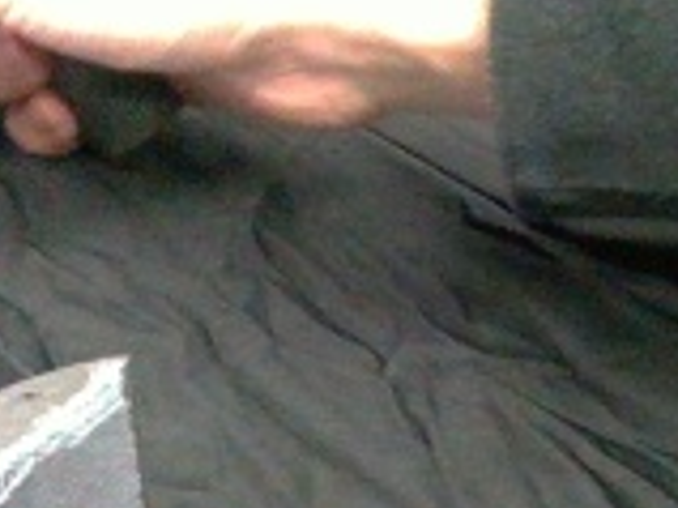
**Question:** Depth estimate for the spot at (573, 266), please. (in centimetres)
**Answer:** Roughly 24.0 centimetres.

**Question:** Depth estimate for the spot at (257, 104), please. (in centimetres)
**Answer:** Roughly 21.2 centimetres.

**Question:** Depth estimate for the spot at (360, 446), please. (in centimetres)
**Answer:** Roughly 19.3 centimetres.

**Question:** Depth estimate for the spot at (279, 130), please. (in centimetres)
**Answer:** Roughly 27.9 centimetres.

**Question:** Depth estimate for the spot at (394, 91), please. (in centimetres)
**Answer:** Roughly 19.9 centimetres.

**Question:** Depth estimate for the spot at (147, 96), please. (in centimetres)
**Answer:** Roughly 23.4 centimetres.

